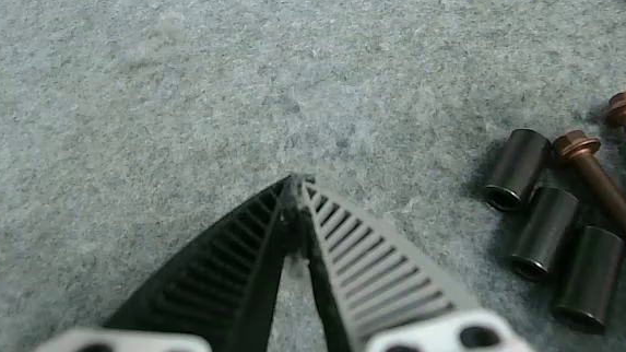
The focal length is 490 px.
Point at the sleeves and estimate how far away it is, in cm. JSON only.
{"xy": [545, 229], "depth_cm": 18.8}
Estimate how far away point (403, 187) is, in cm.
22.6
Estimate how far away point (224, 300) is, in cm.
8.8
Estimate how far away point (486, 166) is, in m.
0.224
